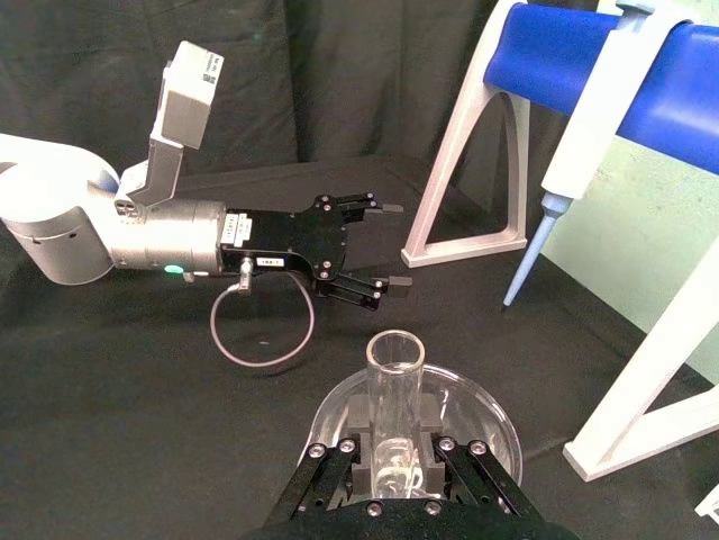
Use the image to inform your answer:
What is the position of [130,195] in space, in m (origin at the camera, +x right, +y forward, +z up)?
(-0.152, 0.294, 0.051)

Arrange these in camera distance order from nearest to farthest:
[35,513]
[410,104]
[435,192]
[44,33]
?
[35,513] → [435,192] → [44,33] → [410,104]

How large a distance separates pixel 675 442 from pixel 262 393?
0.32 meters

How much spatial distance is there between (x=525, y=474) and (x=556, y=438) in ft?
0.14

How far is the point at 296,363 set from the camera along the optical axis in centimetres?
39.1

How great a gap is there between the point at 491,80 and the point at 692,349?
0.915ft

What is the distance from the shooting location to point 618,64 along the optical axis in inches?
10.33

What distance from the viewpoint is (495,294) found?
0.49 meters

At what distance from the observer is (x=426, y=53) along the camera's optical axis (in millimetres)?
720

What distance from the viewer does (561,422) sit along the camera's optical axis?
352 mm

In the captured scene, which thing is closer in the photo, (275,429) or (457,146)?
(275,429)

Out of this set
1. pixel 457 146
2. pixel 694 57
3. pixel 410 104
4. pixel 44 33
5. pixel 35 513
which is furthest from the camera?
pixel 410 104

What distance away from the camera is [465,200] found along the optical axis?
66.8 cm

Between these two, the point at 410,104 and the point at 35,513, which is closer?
the point at 35,513

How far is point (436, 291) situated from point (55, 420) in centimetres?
36.3

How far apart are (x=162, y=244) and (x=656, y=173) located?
72.1 cm

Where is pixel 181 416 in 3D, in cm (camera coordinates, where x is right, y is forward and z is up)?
(-13.8, 34.3, -11.4)

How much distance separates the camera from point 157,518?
28.1 cm

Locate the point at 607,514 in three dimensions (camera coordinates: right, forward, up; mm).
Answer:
(166, 292, -162)

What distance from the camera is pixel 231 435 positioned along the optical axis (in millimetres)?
330

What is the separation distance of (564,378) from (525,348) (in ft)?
0.15

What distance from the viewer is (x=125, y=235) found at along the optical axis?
1.039 ft

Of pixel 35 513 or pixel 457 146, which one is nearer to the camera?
pixel 35 513
